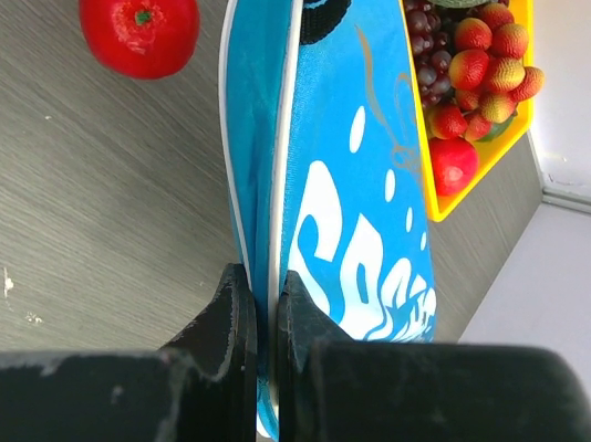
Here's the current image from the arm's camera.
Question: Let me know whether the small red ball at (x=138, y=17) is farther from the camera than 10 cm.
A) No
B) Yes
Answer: B)

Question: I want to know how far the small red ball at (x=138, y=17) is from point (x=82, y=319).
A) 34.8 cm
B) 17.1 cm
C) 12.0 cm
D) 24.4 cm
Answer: D)

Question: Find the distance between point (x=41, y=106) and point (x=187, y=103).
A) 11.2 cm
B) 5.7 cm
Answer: A)

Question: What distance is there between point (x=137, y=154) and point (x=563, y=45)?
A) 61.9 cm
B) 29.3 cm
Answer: A)

